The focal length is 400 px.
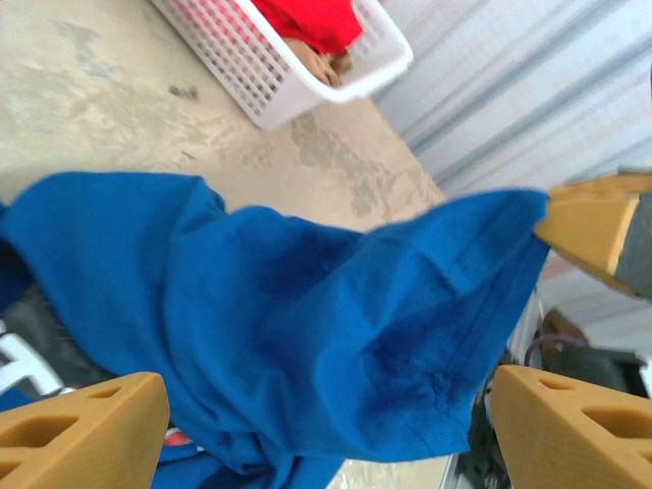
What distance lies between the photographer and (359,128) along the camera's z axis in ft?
1.80

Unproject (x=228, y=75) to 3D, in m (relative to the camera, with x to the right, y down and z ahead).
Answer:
(-0.091, -0.161, 0.384)

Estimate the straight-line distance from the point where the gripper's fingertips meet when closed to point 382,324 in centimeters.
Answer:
9.6

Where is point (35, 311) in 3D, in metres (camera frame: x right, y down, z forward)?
(-0.129, 0.031, 0.176)

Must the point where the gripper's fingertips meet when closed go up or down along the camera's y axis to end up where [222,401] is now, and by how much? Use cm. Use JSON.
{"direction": "down", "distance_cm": 4.2}

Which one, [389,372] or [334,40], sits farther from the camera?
[334,40]

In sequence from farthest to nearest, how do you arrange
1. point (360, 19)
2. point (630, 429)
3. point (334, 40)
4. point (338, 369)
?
point (360, 19) → point (334, 40) → point (338, 369) → point (630, 429)

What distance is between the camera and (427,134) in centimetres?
66.7

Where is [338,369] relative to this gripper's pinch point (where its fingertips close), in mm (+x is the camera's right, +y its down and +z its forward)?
(7, 24, 87)

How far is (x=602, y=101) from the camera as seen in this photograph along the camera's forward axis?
1.743 feet

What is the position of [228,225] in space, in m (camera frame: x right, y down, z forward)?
(-0.049, -0.009, 0.210)

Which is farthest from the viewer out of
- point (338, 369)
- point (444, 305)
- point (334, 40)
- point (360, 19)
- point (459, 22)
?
point (459, 22)

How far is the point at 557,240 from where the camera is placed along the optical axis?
187 millimetres

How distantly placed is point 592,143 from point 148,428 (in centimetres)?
65.9

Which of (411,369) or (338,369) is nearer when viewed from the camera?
(338,369)

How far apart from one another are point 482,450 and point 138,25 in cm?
54.0

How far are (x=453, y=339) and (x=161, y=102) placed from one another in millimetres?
310

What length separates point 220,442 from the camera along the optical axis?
7.68 inches

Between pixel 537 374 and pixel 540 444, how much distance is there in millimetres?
15

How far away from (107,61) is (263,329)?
281mm

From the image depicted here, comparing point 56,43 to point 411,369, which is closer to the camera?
point 411,369

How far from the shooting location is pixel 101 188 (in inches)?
8.37

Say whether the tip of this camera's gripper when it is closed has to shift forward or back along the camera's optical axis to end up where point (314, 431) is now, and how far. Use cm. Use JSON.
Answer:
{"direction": "forward", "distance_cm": 7.8}

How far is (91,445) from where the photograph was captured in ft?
0.22

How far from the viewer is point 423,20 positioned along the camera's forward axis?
594 millimetres

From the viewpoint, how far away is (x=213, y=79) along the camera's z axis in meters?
0.41
